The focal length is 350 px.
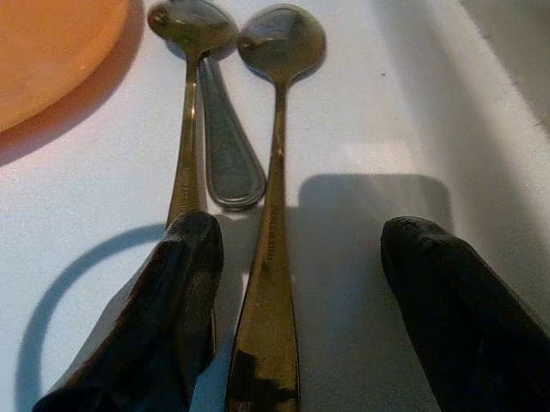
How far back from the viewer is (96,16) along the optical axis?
15.5 centimetres

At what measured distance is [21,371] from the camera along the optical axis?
91 mm

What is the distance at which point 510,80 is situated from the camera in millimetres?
107

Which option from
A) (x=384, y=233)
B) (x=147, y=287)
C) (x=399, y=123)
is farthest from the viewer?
(x=399, y=123)

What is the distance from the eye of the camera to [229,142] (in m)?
0.129

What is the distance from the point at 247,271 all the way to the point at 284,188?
32 mm

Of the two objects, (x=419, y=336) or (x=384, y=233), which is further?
(x=384, y=233)

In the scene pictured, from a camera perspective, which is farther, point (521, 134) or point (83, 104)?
point (83, 104)

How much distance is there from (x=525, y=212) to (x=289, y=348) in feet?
0.246

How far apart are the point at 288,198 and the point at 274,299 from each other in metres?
0.036

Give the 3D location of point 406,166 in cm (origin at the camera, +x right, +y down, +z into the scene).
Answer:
(4.6, -1.3, 12.1)

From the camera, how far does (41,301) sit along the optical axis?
0.329 feet

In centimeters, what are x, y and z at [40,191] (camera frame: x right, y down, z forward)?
(-8.2, -0.4, 12.1)

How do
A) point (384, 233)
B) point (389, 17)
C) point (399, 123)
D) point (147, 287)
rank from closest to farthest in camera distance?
1. point (147, 287)
2. point (384, 233)
3. point (399, 123)
4. point (389, 17)

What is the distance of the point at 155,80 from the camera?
0.489 ft

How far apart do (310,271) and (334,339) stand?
2.0 centimetres

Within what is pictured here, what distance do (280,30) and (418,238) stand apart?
112 millimetres

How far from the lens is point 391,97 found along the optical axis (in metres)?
0.138

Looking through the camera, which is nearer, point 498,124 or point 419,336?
point 419,336

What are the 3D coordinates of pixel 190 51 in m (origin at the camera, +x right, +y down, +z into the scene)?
(-0.037, -0.067, 0.152)

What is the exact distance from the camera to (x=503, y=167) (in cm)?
10.4

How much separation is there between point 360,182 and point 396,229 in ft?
0.099

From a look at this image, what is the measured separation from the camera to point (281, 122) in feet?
0.439
